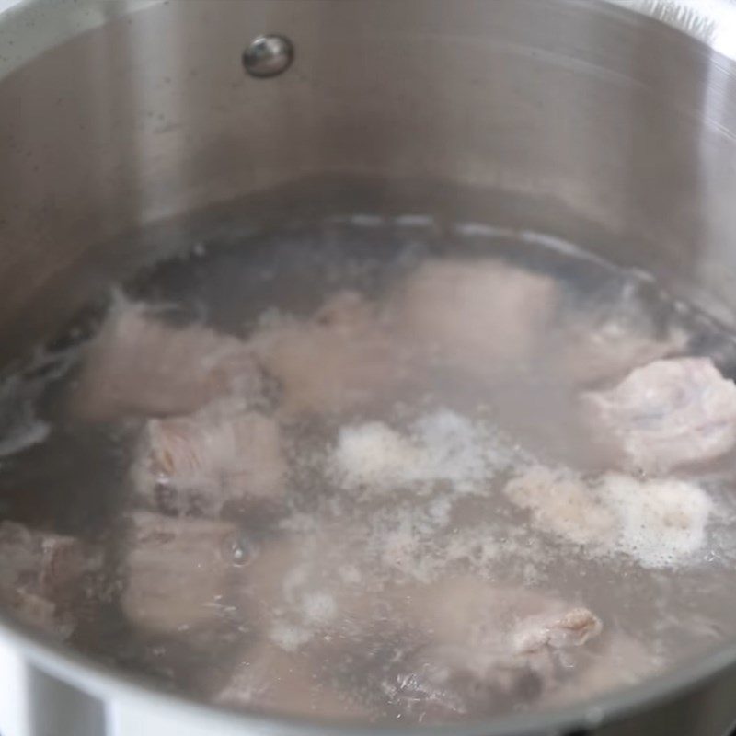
is the metal rivet on pot over 0.035 m wide
Answer yes or no.
No.

Of the metal rivet on pot and the boiled meat chunk near (489, 645), which is a longer way from the camera?
The metal rivet on pot.

